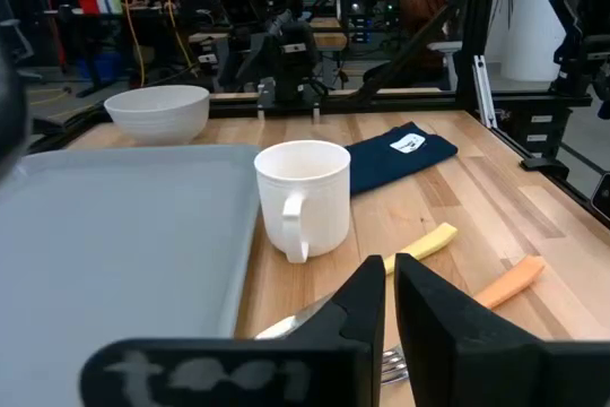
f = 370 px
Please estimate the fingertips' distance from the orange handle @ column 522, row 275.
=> About 24.7 cm
